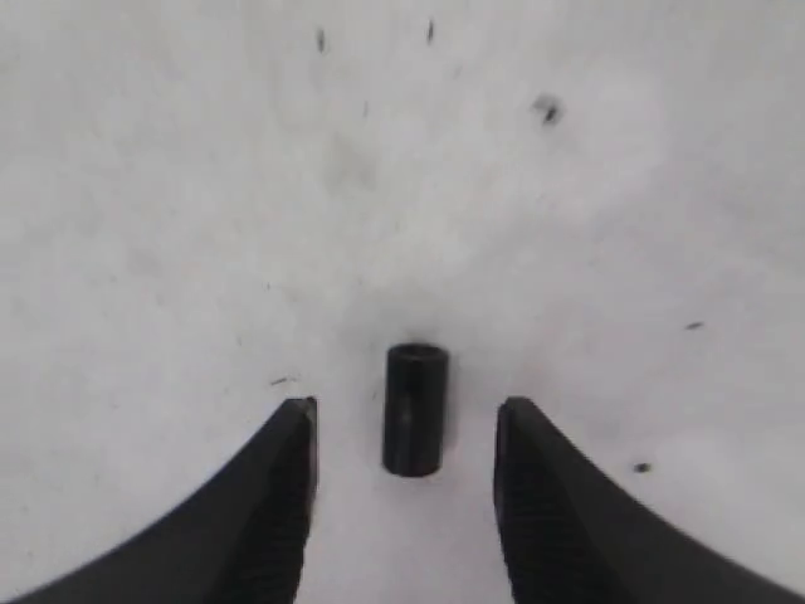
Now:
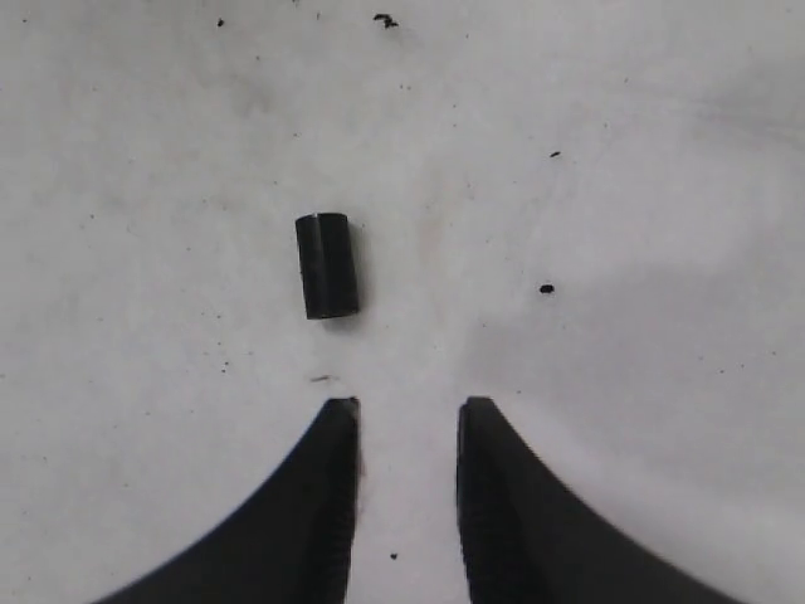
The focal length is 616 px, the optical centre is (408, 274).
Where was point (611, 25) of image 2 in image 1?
[705, 239]
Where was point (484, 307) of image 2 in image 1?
hidden
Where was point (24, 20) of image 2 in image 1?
[61, 70]
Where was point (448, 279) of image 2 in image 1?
hidden
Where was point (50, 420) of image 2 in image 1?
[52, 536]
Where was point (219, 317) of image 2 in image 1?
hidden
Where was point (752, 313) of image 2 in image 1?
[767, 528]
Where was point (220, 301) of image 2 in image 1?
hidden
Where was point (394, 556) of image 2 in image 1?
out of view
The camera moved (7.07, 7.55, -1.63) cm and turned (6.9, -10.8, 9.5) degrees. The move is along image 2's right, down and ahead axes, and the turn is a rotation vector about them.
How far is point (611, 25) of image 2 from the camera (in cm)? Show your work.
In image 1: (705, 239)
Lens distortion: small
With the camera's turn undone = (705, 239) rotated by (-6.9, 10.8, -9.5) degrees = (857, 249)
Parallax in x = 857 - 611 = 246 px
Pixels from centre = 857 - 408 = 449 px
Depth = (focal length * move right - pixels from centre * move ahead) / parallax = (616 * 7.07 - 449 * (-1.63)) / 246 = (4355.12 - (-731.87)) / 246 = 5086.99 / 246 = 20.7 cm
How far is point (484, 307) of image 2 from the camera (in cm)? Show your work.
In image 1: hidden, so can't triangulate
Depth: about 20.8 cm
